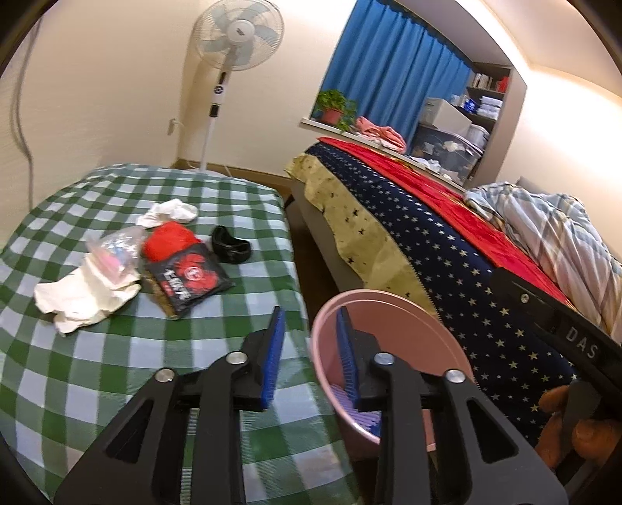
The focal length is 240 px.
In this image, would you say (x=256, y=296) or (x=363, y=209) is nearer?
(x=256, y=296)

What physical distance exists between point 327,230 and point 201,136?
43.70 inches

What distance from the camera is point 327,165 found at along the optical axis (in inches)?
33.08

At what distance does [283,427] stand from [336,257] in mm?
568

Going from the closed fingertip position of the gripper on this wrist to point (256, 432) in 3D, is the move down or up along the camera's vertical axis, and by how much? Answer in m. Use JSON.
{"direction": "down", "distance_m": 0.098}

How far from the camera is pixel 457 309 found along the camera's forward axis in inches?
12.71

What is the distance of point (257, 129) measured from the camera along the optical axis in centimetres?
133.9

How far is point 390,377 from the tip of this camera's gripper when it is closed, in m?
0.068

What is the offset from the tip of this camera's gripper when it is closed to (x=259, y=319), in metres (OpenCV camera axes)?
(-0.052, 0.031, 0.101)

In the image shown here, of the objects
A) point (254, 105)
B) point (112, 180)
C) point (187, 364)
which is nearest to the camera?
point (187, 364)

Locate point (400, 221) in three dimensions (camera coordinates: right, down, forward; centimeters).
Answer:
(18.3, -6.8, 46.7)

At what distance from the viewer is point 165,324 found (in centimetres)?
18.8

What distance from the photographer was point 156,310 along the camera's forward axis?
0.646 feet

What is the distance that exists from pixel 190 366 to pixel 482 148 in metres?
2.912

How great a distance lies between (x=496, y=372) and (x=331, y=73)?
2.352m

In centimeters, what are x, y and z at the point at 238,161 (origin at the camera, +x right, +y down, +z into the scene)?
(-47.3, -60.2, 143.2)

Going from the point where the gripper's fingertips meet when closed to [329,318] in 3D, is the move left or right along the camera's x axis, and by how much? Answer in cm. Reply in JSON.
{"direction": "right", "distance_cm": 2.4}

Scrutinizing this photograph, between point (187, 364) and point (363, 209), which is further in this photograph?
point (363, 209)

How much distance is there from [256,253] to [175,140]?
4.164 feet

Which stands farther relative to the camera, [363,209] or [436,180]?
[436,180]

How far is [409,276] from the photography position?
0.420 metres

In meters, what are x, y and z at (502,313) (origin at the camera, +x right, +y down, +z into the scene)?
(0.269, 0.084, 0.250)

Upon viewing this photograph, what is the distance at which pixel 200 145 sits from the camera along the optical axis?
4.228ft

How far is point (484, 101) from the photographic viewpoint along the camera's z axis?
176.3 centimetres

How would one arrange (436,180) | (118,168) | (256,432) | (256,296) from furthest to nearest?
(436,180)
(118,168)
(256,296)
(256,432)

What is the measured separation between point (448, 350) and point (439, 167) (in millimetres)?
2161

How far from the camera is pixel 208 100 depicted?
3.747 ft
